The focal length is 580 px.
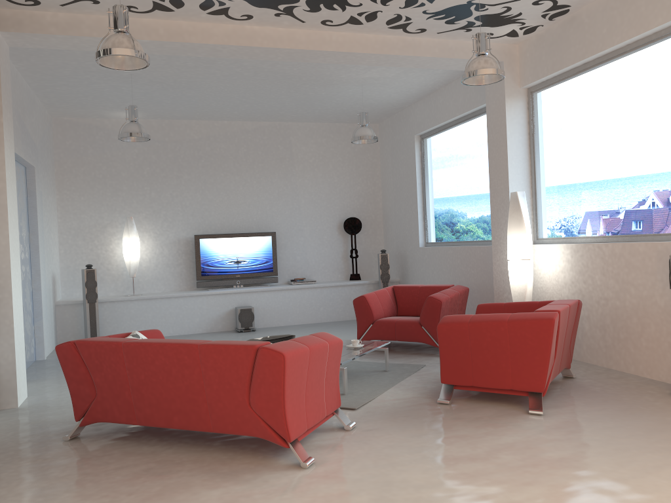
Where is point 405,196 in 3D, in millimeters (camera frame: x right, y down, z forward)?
(1176, -922, 9793)

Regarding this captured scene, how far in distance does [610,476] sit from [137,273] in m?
7.97

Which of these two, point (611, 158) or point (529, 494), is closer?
point (529, 494)

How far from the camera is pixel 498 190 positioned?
268 inches

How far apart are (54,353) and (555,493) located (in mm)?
6973

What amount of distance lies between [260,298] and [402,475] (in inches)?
255

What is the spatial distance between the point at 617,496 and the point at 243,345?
2119mm

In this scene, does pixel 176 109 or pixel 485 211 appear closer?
pixel 485 211

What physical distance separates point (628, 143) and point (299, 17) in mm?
3303

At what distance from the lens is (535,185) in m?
6.67

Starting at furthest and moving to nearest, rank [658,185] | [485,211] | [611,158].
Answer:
1. [485,211]
2. [611,158]
3. [658,185]

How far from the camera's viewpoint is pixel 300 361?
3523 millimetres

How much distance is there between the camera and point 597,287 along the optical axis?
18.6 feet

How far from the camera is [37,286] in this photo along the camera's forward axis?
7432 millimetres

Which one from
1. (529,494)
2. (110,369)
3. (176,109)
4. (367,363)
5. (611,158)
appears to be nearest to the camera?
(529,494)

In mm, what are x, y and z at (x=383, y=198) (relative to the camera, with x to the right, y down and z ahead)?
(887, -971, 10700)

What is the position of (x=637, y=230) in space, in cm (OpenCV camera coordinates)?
(277, -19, 532)

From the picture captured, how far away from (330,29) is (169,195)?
478 centimetres

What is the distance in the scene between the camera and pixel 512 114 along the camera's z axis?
6645 millimetres

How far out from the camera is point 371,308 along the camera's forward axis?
6933 millimetres

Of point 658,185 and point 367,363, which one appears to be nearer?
point 658,185

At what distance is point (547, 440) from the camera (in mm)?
3688

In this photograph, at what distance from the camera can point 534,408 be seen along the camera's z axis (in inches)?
168
